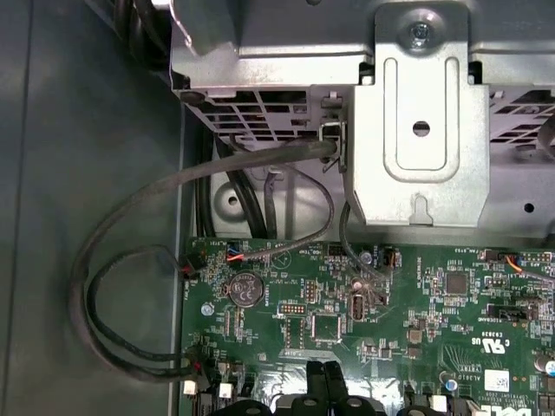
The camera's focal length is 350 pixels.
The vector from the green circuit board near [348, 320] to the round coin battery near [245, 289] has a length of 6.3 centimeters.
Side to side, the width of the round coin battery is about 2.1 centimeters.
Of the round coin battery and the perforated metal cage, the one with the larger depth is the round coin battery.
